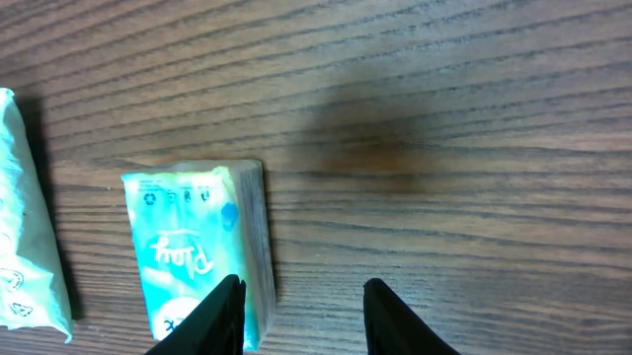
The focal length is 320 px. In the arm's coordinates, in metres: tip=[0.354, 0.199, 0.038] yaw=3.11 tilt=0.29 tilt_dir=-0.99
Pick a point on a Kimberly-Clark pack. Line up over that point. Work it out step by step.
Kimberly-Clark pack: pixel (196, 202)
Where the gripper would land: (331, 237)
Error right in the image ≈ -0.045 m
Error up in the image ≈ 0.022 m
Image right, in the arm's axes = (cos(yaw), sin(yaw)) = (cos(3.11), sin(3.11)) = (-1.000, 0.032)
Image up, in the arm's axes = (-sin(yaw), cos(yaw)) = (-0.032, -1.000)
Move = error right · image right + error up · image up = -0.045 · (-1.000, 0.032) + 0.022 · (-0.032, -1.000) = (0.044, -0.023) m
New position = tip + move = (0.354, 0.199) + (0.044, -0.023) = (0.398, 0.176) m
Distance to move = √(0.044² + (-0.023)²) = 0.050 m
Lined up already (within 0.02 m)? 0.050 ≥ 0.02, so no
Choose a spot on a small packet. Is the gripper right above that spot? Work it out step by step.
Small packet: pixel (34, 294)
Where the gripper would land: (331, 237)
Error right in the image ≈ -0.143 m
Error up in the image ≈ -0.034 m
Image right, in the arm's axes = (cos(yaw), sin(yaw)) = (cos(3.11), sin(3.11)) = (-1.000, 0.032)
Image up, in the arm's axes = (-sin(yaw), cos(yaw)) = (-0.032, -1.000)
Move = error right · image right + error up · image up = -0.143 · (-1.000, 0.032) + (-0.034) · (-0.032, -1.000) = (0.144, 0.029) m
New position = tip + move = (0.354, 0.199) + (0.144, 0.029) = (0.498, 0.228) m
Distance to move = √(0.144² + 0.029²) = 0.147 m
Lined up (within 0.02 m)? 0.147 ≥ 0.02, so no
